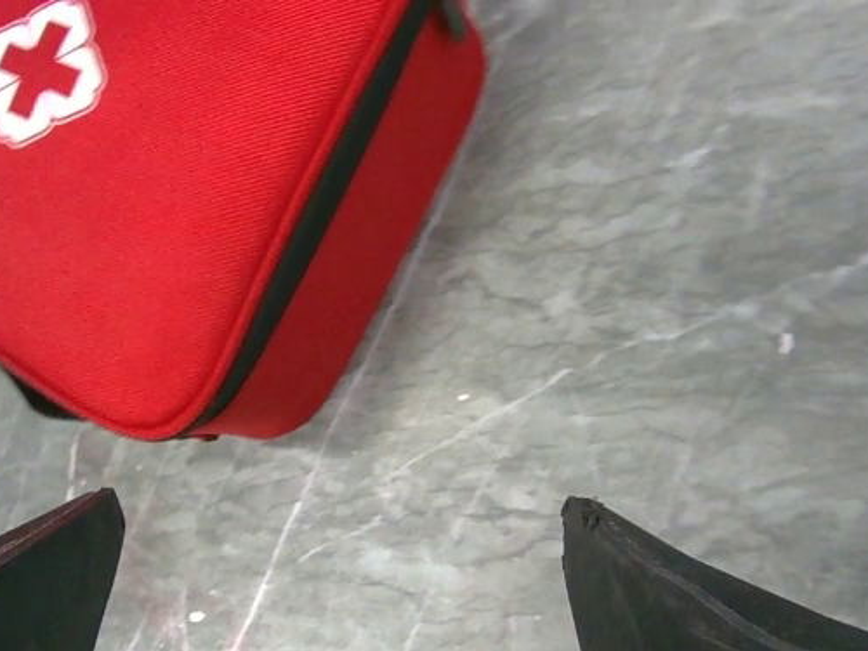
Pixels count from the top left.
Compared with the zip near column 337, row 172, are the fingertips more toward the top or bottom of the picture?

The fingertips are nearer the bottom of the picture than the zip near column 337, row 172.

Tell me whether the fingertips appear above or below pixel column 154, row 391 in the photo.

In the photo, the fingertips are below pixel column 154, row 391.

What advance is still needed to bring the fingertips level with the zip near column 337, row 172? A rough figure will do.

About 6 in along the axis.

